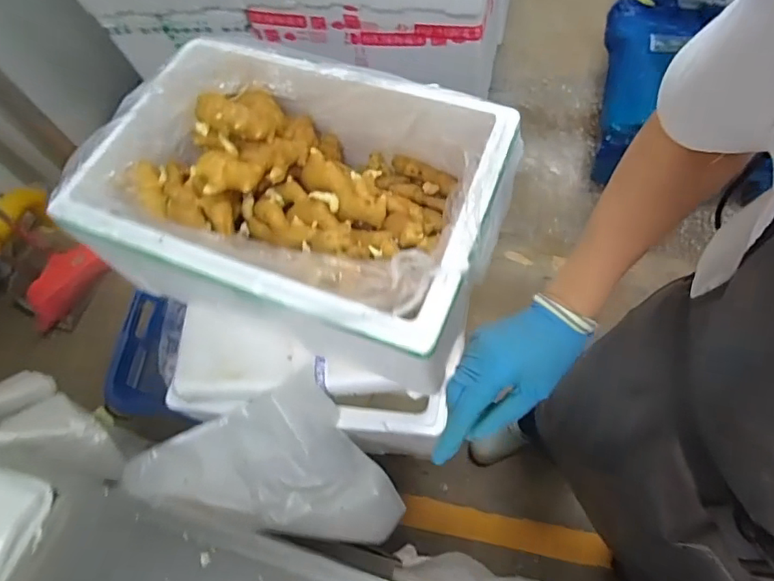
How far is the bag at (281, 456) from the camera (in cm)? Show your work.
Opposite edges: (121, 485), (395, 487)
Physical size ≈ 40.8 cm
Apparent size = √((395 − 121)² + (487 − 485)²) = 274 px
Focal length ≈ 510 px
Depth = focal length × physical size / apparent size = 510 × 40.8 / 274 = 75.9 cm
